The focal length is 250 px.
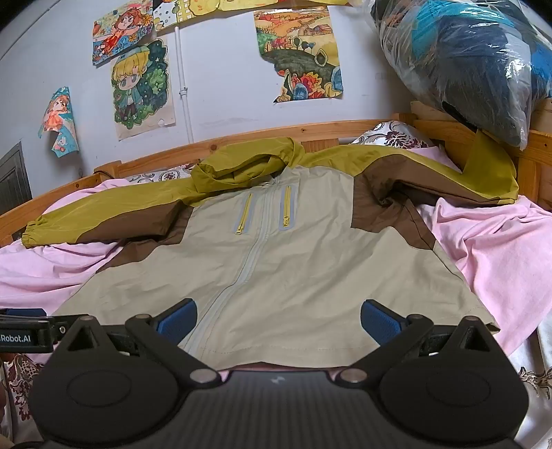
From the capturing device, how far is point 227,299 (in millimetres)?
306

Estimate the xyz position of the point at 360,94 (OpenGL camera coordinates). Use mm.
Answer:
(283, 497, -749)

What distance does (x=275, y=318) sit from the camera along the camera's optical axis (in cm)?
26.5

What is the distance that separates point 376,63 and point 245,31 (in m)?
0.469

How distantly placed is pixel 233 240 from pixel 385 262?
0.299 metres

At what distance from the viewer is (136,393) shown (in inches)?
1.69

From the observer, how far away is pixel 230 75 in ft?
2.396

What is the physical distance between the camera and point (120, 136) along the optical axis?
31.39 inches

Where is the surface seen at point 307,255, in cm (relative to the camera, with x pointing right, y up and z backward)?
(4.6, -2.6, -40.5)

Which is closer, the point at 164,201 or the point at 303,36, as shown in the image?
the point at 164,201

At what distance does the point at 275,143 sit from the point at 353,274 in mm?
512

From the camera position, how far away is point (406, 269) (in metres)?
0.279

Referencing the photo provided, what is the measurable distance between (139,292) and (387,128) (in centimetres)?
69.9

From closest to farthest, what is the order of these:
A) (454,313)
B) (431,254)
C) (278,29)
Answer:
(454,313), (431,254), (278,29)

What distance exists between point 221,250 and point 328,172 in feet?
1.045

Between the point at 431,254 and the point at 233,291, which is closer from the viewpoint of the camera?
the point at 431,254

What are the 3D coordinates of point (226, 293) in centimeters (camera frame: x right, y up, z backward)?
(-6.8, -7.1, -32.5)

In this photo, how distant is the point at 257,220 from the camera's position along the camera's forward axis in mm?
542

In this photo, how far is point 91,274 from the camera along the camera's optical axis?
385 mm

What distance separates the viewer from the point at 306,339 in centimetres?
21.4

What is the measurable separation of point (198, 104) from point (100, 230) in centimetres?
56.1

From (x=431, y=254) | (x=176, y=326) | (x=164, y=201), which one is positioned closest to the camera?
(x=176, y=326)

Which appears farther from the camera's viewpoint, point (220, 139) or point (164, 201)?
point (220, 139)
